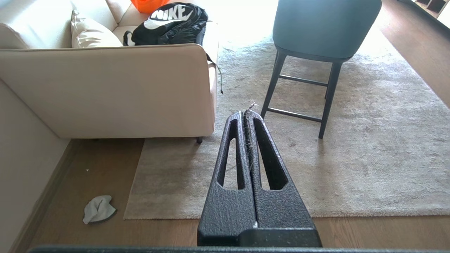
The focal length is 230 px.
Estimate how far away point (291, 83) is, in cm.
167.6
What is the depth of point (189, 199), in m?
1.136
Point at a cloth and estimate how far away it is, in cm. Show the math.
Position in the image: (99, 209)
Edge pixels: (93, 198), (101, 221)
Span in the image = √((101 − 93)² + (221 − 198)²) = 24 px
Actual span ≈ 11.7 cm
Distance from the camera = focal length × actual span ÷ span in the image = 230 × 11.7 ÷ 24 = 112.1 cm
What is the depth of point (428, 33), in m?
2.093
